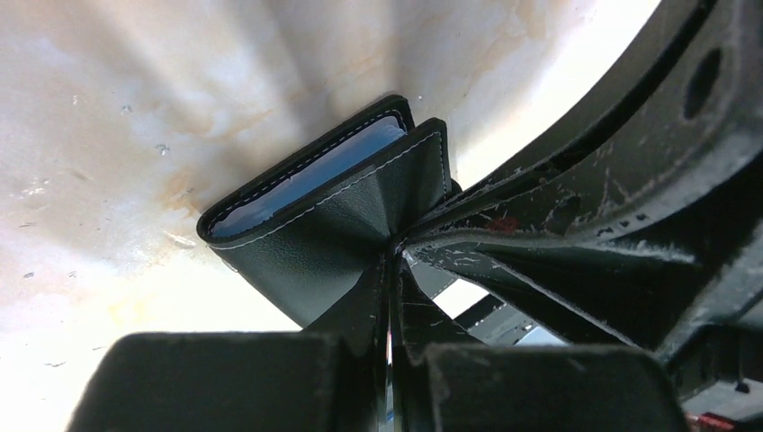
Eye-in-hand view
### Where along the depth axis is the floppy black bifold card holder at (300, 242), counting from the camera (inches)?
About 4.7 inches from the camera.

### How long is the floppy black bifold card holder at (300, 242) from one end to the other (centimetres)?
That's around 7.2 centimetres.

